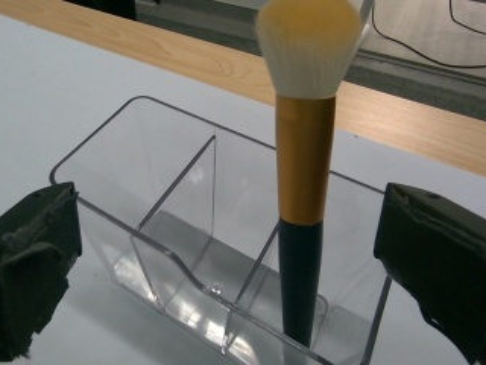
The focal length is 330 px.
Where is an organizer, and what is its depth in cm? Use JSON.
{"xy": [195, 251], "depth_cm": 21.5}
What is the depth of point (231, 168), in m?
0.160
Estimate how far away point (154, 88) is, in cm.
32.5
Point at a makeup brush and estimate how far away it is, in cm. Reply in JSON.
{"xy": [309, 29], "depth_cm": 9.3}
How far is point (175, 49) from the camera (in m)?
0.404
